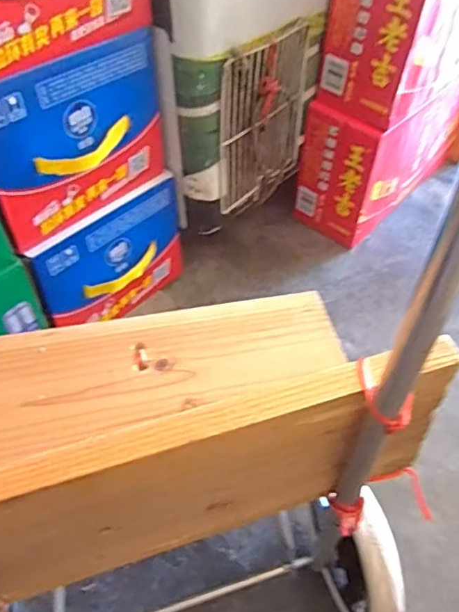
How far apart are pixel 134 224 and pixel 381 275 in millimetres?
385

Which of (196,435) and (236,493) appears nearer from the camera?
(196,435)

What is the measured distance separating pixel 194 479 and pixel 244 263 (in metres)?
0.565

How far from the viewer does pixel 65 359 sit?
1.493ft

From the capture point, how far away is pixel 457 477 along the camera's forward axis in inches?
23.37

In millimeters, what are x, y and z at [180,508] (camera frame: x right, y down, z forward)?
(-28, 117, 316)

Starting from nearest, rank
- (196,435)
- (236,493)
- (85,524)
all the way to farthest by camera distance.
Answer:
(196,435)
(85,524)
(236,493)

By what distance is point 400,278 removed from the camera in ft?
2.654

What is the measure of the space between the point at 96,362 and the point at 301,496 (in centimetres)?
20.2

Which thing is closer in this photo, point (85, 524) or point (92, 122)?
point (85, 524)

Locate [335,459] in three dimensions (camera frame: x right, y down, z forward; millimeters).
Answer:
(64, 93, 322)

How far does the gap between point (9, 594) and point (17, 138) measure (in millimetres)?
366

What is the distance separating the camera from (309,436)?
29.1 centimetres

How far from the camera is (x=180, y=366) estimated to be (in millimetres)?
451

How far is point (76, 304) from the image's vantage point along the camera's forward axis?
65.3cm

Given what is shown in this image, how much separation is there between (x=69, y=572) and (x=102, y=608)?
8.69 inches

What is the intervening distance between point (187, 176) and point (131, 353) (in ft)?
0.951

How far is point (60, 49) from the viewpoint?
0.480 meters

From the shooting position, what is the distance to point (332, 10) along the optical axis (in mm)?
662

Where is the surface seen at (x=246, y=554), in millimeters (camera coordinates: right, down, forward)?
(18, 251, 546)

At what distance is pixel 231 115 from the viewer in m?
0.627

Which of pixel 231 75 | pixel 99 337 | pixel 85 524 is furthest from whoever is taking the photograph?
pixel 231 75

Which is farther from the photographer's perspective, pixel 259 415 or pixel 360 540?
pixel 360 540
